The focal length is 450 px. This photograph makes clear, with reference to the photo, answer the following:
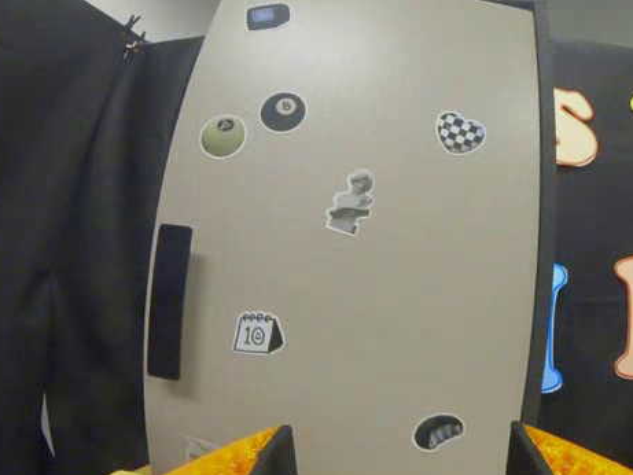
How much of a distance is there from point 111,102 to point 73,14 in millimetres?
305

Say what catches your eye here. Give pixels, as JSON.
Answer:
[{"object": "small calendar sticker", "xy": [257, 334]}, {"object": "cabinet door", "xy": [357, 295]}, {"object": "black billiard-ball sticker", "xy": [283, 111]}]

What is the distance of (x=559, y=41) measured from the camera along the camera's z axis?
3.071ft

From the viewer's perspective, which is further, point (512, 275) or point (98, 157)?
point (98, 157)

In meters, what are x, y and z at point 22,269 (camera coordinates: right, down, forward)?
(-0.618, 0.067, 0.766)

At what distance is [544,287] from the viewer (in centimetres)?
37.1

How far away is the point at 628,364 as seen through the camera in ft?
2.29

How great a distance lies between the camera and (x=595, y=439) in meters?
0.68

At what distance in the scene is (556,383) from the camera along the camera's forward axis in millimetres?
733

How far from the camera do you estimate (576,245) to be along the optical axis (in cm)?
79.5

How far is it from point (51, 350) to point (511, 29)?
3.205 feet

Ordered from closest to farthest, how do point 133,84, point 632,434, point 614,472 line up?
1. point 614,472
2. point 632,434
3. point 133,84

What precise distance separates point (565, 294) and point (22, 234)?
1.14m

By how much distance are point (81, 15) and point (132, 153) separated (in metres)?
0.46

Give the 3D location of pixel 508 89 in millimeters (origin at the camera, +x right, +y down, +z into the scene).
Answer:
(195, -180, 407)

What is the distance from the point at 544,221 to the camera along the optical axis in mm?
378

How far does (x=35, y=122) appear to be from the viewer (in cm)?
83.2

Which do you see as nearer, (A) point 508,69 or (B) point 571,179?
(A) point 508,69
